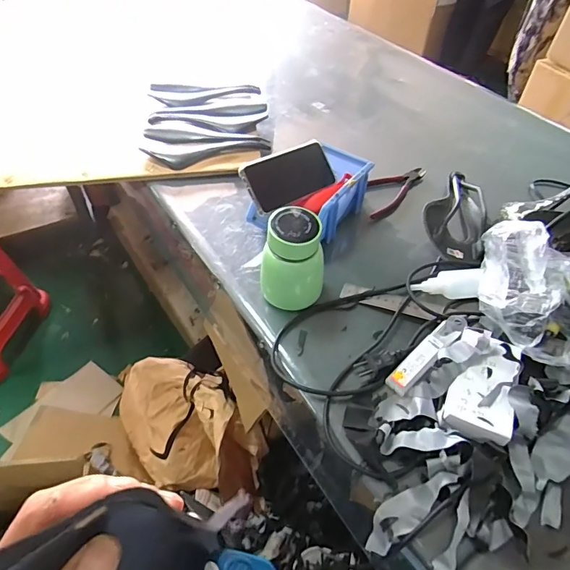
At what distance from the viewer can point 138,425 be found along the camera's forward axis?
1.196 metres

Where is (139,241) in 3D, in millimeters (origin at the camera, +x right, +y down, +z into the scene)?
(-555, -164, 1618)

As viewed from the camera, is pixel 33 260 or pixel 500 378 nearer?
pixel 500 378

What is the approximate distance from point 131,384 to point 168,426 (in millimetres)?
212

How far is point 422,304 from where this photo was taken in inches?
21.89

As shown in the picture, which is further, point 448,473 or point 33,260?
point 33,260

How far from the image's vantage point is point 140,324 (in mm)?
1592

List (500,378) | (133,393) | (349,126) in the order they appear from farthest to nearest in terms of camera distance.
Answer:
(133,393)
(349,126)
(500,378)

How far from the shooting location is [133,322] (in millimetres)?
1599

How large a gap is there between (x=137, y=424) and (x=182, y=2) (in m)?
1.402

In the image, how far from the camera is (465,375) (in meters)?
0.472

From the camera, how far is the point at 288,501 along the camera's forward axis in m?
0.969

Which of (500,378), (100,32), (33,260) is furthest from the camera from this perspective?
(33,260)

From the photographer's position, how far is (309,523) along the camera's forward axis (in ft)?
3.090

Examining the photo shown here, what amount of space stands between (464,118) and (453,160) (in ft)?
0.629

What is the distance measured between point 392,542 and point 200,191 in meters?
0.584

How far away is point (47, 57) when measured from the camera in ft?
3.974

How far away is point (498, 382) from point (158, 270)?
4.114 feet

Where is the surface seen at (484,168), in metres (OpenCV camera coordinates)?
(0.380, -0.222, 0.811)

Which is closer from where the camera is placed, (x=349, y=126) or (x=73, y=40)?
(x=349, y=126)

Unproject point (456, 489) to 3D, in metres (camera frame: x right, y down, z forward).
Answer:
(0.167, 0.200, 0.416)

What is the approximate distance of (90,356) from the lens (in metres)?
1.480

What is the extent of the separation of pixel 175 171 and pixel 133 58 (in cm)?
82.2
